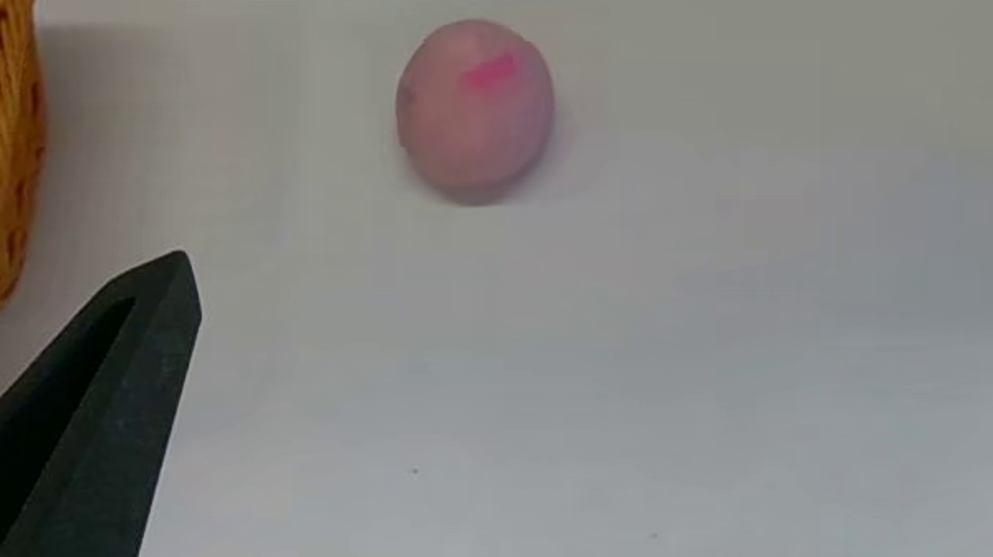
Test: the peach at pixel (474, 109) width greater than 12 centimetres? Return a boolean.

false

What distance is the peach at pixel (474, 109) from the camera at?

43.8 centimetres

